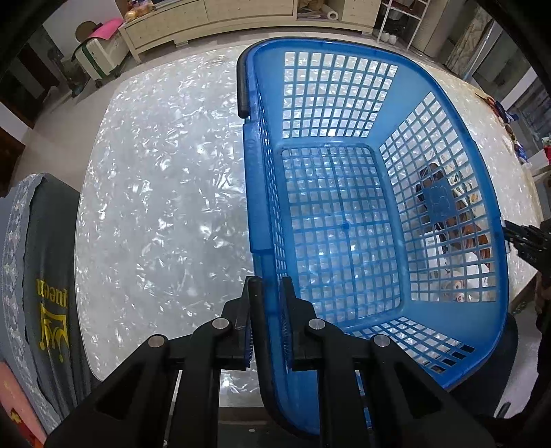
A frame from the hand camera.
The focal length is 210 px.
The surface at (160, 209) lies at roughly 22.9 centimeters from the camera.
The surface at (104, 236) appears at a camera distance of 22.3 centimeters.
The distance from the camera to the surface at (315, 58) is 13.3 centimeters.
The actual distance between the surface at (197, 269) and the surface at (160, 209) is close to 8.7 centimeters.
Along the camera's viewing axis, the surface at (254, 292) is 8.3 centimeters out.
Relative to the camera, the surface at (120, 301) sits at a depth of 20.5 centimeters.
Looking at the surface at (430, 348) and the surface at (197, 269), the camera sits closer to the surface at (430, 348).
